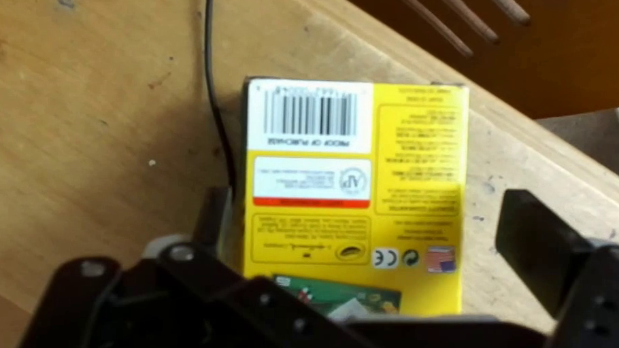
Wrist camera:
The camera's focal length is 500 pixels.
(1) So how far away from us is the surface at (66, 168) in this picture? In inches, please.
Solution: About 8.3 in from the camera.
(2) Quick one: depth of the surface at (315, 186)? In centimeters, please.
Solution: Around 16.5 cm.
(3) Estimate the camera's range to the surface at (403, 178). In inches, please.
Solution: 6.6 in or so.
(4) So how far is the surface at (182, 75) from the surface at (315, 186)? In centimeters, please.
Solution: ~8.8 cm
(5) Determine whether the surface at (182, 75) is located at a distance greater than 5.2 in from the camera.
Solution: yes
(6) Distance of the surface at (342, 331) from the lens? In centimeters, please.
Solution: It's about 8.5 cm away.
